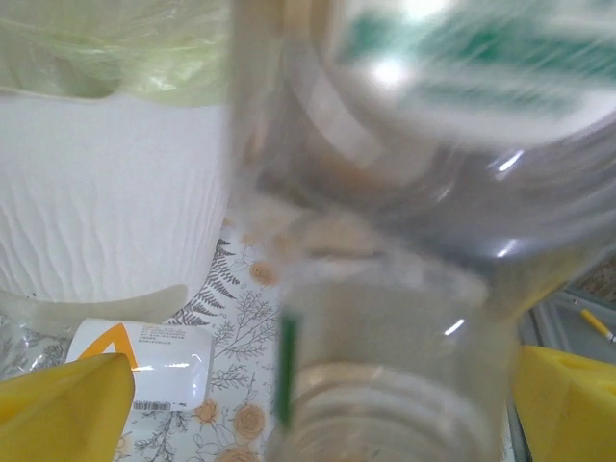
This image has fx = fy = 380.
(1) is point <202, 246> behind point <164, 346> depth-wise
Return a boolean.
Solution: True
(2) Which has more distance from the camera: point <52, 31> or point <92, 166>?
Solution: Point <92, 166> is farther.
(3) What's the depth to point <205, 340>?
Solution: 30 cm, roughly.
